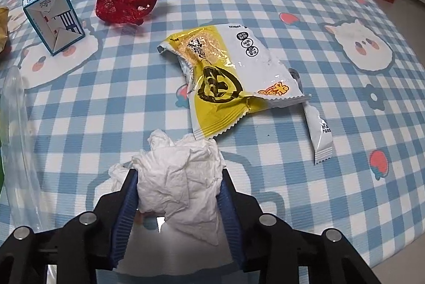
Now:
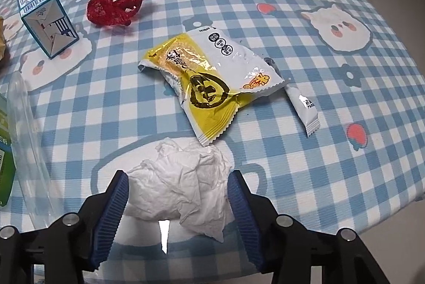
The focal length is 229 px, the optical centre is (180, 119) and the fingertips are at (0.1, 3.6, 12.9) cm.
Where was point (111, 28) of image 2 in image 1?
[121, 27]
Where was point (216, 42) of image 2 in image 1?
[243, 41]
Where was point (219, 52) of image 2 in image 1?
[243, 51]
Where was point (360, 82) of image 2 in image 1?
[383, 104]
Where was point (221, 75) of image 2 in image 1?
[238, 75]
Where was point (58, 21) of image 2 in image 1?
[63, 14]
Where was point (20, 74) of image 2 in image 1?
[18, 69]
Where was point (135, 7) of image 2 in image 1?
[149, 6]
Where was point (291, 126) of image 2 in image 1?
[305, 147]
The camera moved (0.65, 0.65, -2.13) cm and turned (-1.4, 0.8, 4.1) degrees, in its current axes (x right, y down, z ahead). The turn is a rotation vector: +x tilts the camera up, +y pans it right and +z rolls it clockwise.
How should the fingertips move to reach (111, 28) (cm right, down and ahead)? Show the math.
Match in image 1: (121, 27)
Lens distortion: too large to triangulate
Depth by eye ≈ 23.0 cm
Right of the camera ≈ -7.6 cm
Down from the camera ≈ -10.1 cm
From the fingertips = (right, down, depth) - fingertips = (-7.6, -10.1, 23.0) - (0.1, 3.6, 12.9) = (-7.7, -13.7, 10.1) cm
If I closed now, would that point be between the fingertips? no
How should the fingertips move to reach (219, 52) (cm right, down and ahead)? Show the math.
Match in image 1: (243, 51)
Lens distortion: too large to triangulate
Depth by eye ≈ 18.0 cm
Right of the camera ≈ 3.2 cm
Down from the camera ≈ -5.6 cm
From the fingertips = (right, down, depth) - fingertips = (3.2, -5.6, 18.0) - (0.1, 3.6, 12.9) = (3.1, -9.2, 5.1) cm
If I closed now, would that point be between the fingertips? no
